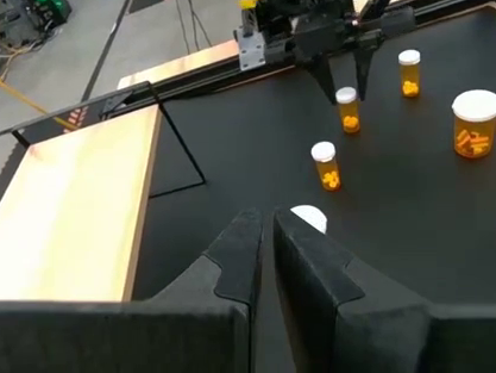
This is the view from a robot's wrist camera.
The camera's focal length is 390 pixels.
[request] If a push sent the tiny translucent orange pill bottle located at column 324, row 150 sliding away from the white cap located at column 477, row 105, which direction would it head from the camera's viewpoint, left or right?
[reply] Left
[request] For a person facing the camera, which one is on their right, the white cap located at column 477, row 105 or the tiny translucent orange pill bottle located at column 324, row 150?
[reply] The tiny translucent orange pill bottle
